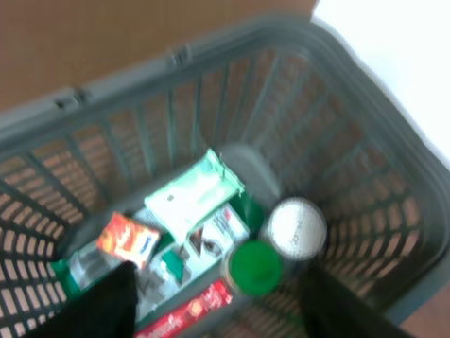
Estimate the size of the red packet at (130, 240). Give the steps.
Real size ≈ 7.3 cm
Opposite edges: (105, 228), (151, 251)
Size in the image = √((151 − 105)² + (251 − 228)²) = 51 px
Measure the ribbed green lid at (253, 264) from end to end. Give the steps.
Real size ≈ 6.6 cm
Opposite edges: (239, 246), (272, 289)
Size in the image = √((272 − 239)² + (289 − 246)²) = 54 px
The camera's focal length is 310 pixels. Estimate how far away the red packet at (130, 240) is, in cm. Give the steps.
Depth = focal length × real size ÷ size in the image = 310 × 7.3 ÷ 51 = 44.4 cm
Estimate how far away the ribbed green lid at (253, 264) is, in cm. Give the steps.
Depth = focal length × real size ÷ size in the image = 310 × 6.6 ÷ 54 = 37.9 cm
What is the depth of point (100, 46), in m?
0.391
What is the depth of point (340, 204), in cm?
43.3
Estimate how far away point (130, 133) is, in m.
0.326
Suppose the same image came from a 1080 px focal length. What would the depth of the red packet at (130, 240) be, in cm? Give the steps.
Depth = focal length × real size ÷ size in the image = 1080 × 7.3 ÷ 51 = 154.6 cm
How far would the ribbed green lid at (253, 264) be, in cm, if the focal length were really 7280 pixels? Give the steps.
Depth = focal length × real size ÷ size in the image = 7280 × 6.6 ÷ 54 = 889.8 cm
